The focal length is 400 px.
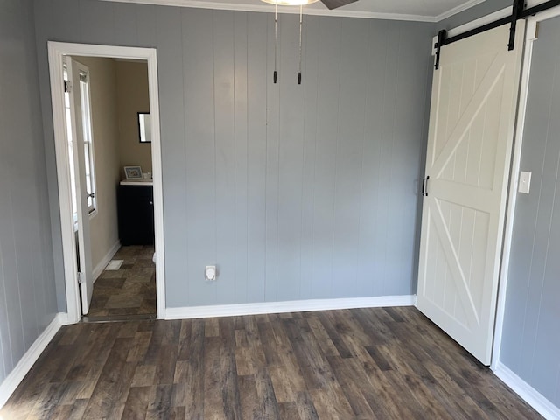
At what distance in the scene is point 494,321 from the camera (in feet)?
8.45

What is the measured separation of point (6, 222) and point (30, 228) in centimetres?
34

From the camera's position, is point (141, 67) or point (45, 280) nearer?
point (45, 280)

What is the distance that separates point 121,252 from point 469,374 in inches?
160

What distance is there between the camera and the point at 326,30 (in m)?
3.09

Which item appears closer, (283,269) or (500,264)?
(500,264)

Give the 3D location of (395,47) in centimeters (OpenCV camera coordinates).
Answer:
(92, -129, 321)

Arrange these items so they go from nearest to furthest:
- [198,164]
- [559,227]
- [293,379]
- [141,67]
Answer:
[559,227]
[293,379]
[198,164]
[141,67]

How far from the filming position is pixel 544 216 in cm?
221

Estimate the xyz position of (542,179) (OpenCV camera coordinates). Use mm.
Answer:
(1440, -166, 2217)

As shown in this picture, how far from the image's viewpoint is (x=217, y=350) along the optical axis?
9.24 ft

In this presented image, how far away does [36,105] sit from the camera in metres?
2.75

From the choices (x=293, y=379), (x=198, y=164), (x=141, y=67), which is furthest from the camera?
(x=141, y=67)

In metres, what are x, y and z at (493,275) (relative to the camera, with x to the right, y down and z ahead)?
(1.35, 0.41, 2.55)

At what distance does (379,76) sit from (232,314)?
2279mm

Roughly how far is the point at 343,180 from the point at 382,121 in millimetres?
580

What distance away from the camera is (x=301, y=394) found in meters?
2.36

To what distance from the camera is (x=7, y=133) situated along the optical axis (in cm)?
233

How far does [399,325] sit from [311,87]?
2019mm

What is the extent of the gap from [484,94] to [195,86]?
6.52ft

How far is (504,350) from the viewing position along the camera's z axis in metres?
2.54

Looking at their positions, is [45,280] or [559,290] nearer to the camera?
[559,290]

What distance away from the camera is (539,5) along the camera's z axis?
218 centimetres
